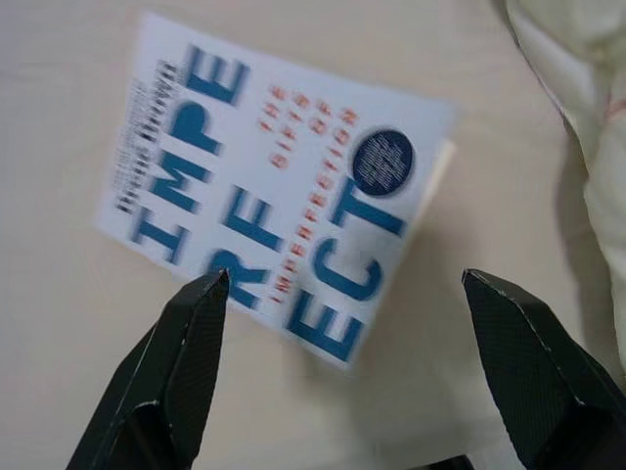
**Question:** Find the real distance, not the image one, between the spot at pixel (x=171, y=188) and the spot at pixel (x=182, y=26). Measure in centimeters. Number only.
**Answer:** 9.9

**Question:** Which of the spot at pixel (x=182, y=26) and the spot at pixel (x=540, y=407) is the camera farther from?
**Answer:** spot at pixel (x=182, y=26)

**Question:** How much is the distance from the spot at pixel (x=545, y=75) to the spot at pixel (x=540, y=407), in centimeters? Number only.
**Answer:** 17.8

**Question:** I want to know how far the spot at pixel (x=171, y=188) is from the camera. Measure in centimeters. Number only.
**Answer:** 23.7

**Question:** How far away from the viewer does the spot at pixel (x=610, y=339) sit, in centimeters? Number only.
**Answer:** 18.2

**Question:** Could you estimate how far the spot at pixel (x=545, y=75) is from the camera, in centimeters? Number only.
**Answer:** 19.5

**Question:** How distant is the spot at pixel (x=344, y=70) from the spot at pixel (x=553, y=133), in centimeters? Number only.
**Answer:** 11.0

